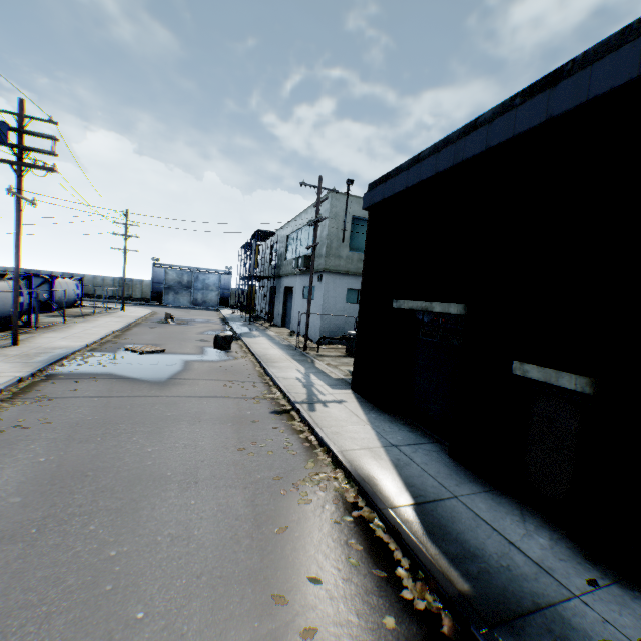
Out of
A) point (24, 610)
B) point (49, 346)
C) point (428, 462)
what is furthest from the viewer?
point (49, 346)

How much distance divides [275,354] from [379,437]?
10.1m

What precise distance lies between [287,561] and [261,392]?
22.8 feet

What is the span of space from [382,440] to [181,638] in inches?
204

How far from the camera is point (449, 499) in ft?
17.6

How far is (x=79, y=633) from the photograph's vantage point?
9.89ft

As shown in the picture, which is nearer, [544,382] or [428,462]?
[544,382]

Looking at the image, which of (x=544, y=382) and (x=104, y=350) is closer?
(x=544, y=382)

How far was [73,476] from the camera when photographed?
17.6ft

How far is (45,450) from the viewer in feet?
20.0

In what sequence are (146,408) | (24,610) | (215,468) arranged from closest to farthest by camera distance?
(24,610), (215,468), (146,408)

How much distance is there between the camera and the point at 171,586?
11.7 feet

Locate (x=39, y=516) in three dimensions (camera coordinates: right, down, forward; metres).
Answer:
(-3.87, 2.70, 4.42)

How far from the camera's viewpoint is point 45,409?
7914 mm

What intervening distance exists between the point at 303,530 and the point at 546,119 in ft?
20.6

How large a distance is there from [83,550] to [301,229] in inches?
986

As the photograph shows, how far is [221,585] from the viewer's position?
11.9 ft

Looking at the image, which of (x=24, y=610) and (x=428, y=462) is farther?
(x=428, y=462)

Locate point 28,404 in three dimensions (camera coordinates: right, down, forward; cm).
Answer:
(-739, 212, 812)

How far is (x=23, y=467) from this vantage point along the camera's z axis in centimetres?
549

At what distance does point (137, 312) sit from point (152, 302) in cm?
1832

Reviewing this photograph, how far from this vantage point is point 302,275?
25562mm

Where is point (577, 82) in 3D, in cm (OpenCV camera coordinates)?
(290, -268, 361)
